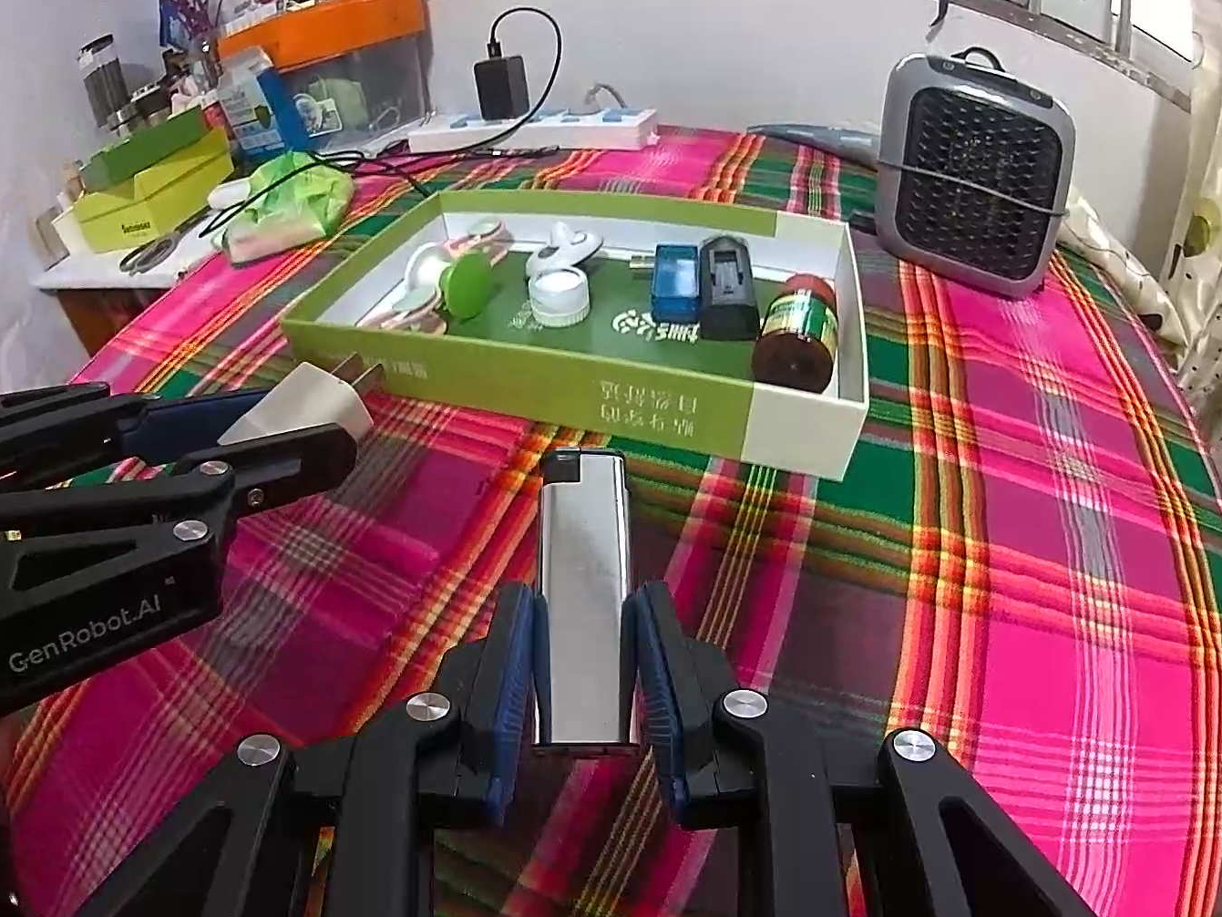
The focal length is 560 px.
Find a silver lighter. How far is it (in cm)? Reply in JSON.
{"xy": [583, 576], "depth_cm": 12.4}
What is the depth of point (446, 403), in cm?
22.2
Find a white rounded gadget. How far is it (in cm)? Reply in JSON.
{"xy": [563, 292], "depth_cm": 24.2}
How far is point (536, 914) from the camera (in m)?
0.100
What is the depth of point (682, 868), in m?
0.105
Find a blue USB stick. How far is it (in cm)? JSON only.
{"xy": [674, 272], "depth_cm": 25.0}
